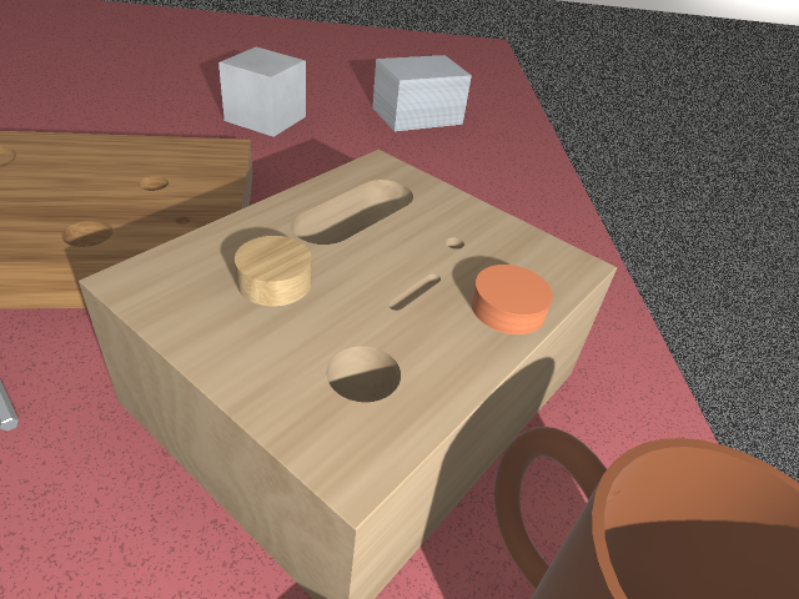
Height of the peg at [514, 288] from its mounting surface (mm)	11
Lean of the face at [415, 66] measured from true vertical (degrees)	90
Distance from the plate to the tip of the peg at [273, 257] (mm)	13
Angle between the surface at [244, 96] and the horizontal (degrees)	90
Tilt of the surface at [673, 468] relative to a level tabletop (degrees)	90
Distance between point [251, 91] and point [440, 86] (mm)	172
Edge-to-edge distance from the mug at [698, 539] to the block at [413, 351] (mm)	14
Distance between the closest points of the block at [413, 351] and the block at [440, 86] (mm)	196
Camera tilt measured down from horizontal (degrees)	41
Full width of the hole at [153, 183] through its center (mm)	19
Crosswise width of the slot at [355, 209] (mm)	31
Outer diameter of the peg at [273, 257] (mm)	32
